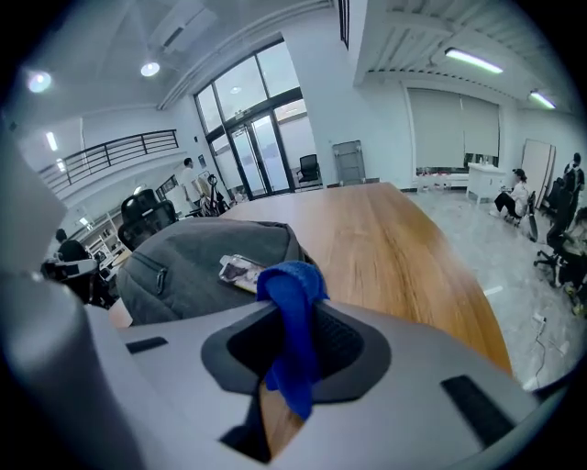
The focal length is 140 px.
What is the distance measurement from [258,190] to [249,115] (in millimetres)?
2394

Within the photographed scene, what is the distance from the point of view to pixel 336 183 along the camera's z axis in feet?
11.077

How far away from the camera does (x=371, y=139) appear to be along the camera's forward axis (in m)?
2.589

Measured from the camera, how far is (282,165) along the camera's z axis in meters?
3.909

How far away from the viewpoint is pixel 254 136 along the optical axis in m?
3.625

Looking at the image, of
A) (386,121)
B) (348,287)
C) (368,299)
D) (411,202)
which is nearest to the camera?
(368,299)

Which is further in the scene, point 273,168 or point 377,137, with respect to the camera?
point 273,168

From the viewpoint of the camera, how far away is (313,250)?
0.320 metres

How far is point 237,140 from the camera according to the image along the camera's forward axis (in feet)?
12.540

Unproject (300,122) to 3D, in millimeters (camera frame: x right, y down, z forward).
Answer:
(149, -2879, 3144)

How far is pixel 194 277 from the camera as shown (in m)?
0.156

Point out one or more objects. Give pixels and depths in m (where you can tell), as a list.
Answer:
- backpack (198, 262): 0.177 m
- blue cloth (292, 312)

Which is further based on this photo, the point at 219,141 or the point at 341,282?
the point at 219,141

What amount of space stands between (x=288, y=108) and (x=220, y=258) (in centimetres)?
436.3

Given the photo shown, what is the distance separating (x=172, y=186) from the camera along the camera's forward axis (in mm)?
4844

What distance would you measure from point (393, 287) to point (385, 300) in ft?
0.094

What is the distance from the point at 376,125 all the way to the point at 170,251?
385.5 centimetres

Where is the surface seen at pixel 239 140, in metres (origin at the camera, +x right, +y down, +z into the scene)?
(-1.757, -2.861, 3.804)
